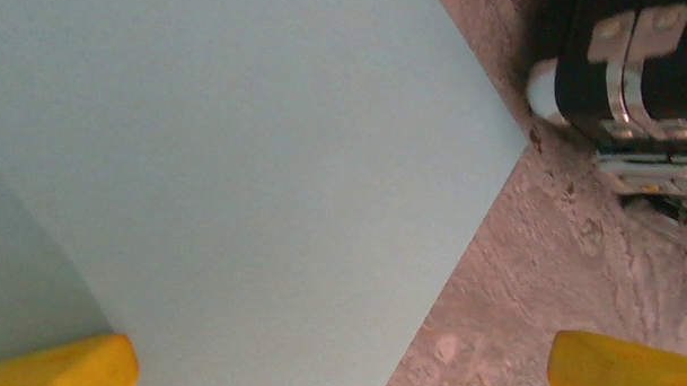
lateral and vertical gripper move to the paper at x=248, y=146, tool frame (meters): left: 0.021, then up: 0.036
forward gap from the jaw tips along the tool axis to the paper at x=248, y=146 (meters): 0.030
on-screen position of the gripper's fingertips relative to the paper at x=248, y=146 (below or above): below
